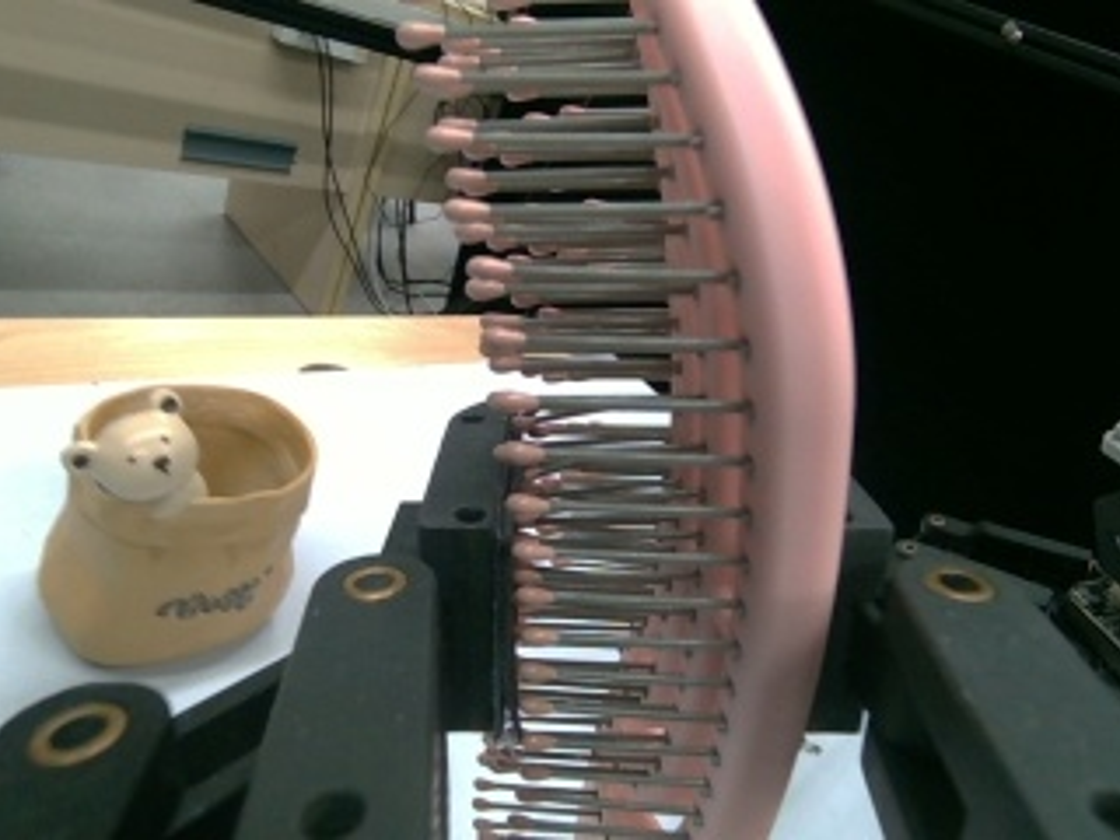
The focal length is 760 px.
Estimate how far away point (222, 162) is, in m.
1.42
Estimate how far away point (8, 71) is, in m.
1.14
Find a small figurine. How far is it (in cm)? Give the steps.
Position in the image: (138, 460)
Edges: (115, 420), (173, 511)
Apparent size = √((173 − 115)² + (511 − 420)²) = 108 px
Real size ≈ 3.2 cm
Depth = focal length × real size / apparent size = 760 × 3.2 / 108 = 22.5 cm
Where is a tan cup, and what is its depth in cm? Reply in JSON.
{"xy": [159, 586], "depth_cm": 24.5}
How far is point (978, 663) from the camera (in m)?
0.06
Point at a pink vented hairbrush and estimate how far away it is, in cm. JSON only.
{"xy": [680, 484], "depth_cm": 8.4}
